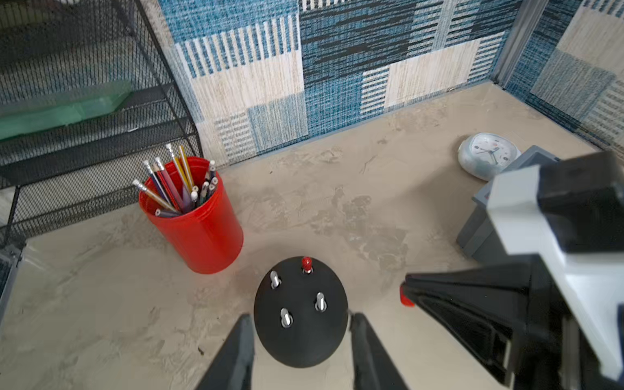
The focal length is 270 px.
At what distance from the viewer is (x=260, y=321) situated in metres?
0.322

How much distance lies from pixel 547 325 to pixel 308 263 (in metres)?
0.210

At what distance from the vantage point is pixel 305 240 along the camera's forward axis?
0.481 metres

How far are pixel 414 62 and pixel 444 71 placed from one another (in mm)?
107

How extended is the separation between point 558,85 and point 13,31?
0.986 metres

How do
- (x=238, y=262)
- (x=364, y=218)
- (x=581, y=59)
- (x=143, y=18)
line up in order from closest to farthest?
(x=143, y=18), (x=238, y=262), (x=364, y=218), (x=581, y=59)

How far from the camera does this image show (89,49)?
0.370 meters

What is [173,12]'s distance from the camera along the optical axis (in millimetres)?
384

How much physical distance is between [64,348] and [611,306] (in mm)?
584

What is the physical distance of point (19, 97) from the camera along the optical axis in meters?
0.376

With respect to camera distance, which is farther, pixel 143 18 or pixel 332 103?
pixel 332 103

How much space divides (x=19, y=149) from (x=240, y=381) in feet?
1.925

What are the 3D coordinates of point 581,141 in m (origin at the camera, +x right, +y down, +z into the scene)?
(0.561, -0.106, 0.577)

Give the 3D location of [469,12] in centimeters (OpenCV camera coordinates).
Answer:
(34.9, -38.0, 58.8)

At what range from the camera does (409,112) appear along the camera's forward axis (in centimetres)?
67.5

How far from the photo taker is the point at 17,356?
39.7cm

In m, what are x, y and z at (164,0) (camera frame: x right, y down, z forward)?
(-0.212, -0.263, 0.370)

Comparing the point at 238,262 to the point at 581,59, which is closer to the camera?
the point at 238,262

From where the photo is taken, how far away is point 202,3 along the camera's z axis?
392mm

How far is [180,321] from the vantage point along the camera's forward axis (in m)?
0.414

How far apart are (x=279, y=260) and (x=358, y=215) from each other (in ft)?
0.525

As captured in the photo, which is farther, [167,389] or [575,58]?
[575,58]

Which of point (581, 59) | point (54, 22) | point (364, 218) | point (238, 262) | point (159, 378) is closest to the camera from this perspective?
point (54, 22)
